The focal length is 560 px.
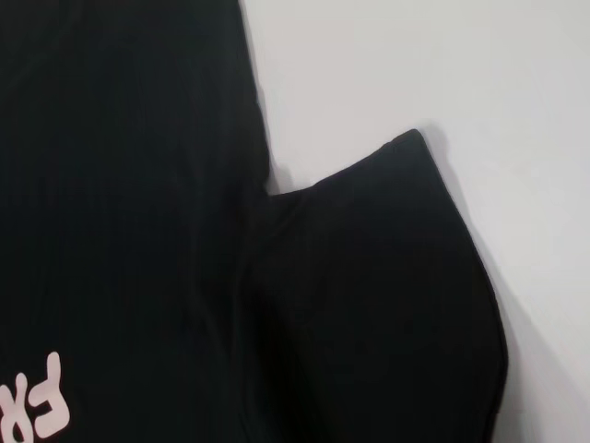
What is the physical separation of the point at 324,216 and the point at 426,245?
0.05 meters

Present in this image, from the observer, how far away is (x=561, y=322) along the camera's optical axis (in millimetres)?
190

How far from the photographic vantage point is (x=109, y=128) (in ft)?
1.20

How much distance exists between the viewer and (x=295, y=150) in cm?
27.1

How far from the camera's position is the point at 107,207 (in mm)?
348

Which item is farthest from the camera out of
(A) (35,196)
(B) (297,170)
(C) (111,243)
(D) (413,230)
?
(A) (35,196)

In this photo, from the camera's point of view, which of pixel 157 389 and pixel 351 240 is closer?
pixel 351 240

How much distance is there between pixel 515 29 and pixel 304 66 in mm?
101

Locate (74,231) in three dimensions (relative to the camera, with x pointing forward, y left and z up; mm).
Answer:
(364, 146, -5)

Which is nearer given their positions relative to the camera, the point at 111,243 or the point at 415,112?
the point at 415,112

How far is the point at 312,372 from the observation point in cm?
24.0

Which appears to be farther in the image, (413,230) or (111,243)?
(111,243)

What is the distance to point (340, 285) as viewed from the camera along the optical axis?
24.0cm

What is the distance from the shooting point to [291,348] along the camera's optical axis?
24.8 cm

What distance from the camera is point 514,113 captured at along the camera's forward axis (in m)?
0.21

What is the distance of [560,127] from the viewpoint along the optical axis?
203mm

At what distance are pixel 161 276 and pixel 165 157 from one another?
70 millimetres

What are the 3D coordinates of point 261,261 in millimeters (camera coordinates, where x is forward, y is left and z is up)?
(265, 19, -18)

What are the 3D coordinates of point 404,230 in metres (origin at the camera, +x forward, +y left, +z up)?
(0.228, -0.042, -0.003)

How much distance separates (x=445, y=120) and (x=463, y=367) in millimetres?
98

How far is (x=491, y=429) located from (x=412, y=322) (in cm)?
4.6

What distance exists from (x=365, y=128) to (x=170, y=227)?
12.7 centimetres

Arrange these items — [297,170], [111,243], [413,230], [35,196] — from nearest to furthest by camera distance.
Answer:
[413,230] < [297,170] < [111,243] < [35,196]
